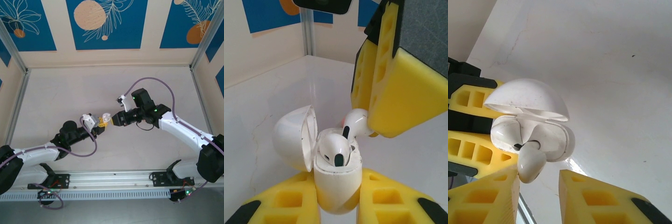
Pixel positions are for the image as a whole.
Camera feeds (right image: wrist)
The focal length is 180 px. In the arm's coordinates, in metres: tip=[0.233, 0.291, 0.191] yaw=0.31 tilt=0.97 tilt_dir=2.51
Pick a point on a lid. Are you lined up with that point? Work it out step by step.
Lid: at (528, 96)
Spot straight below the gripper: (539, 177)
Error right in the picture ≈ 0.009 m, after correcting for the viewing angle (in raw pixels, the point is left of the landing spot)
Error up in the picture ≈ 0.037 m
Picture right, in the arm's axes = (cos(yaw), sin(yaw)) = (cos(0.31), sin(0.31)) = (0.952, 0.305)
Picture up, in the arm's axes = (-sin(yaw), cos(yaw)) = (-0.305, 0.952)
Move = error right · picture right + error up · picture up = 0.009 · (0.952, 0.305) + 0.037 · (-0.305, 0.952) = (-0.003, 0.038) m
Target = tip + move = (0.233, 0.291) + (-0.003, 0.038) = (0.230, 0.329) m
Distance to move = √((-0.003)² + 0.038²) = 0.038 m
Lined up (within 0.02 m)? 0.038 ≥ 0.02, so no
